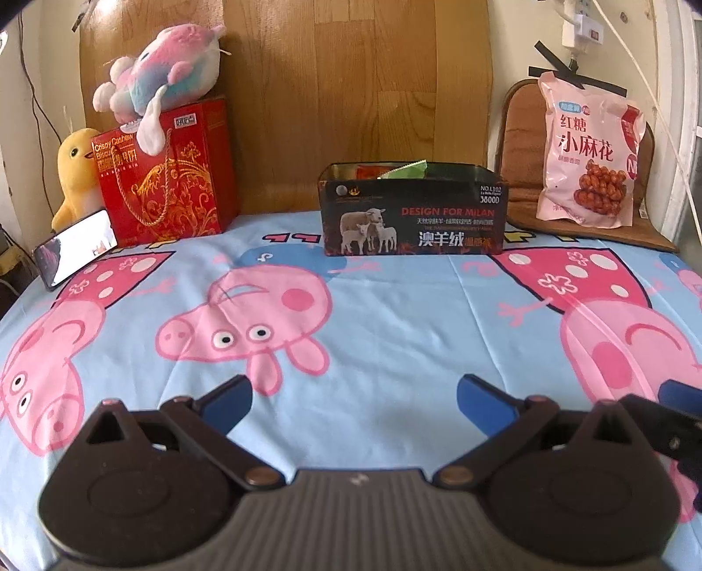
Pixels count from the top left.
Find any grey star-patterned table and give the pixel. I don't see the grey star-patterned table anywhere in the frame.
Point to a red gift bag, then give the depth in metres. <165, 176>, 0.381 m
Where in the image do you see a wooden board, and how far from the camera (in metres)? <351, 88>, 0.416 m
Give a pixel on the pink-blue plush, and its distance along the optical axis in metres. <162, 84>, 0.286 m
